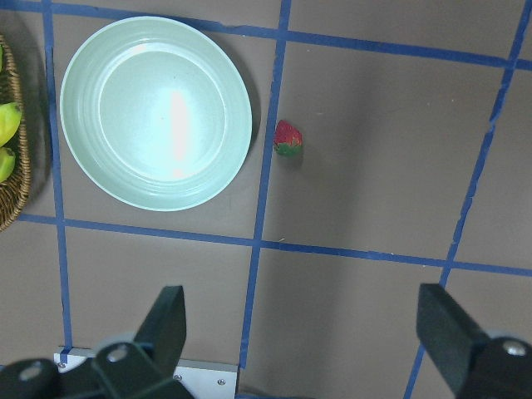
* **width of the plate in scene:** 19.5 cm.
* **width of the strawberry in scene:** 2.9 cm.
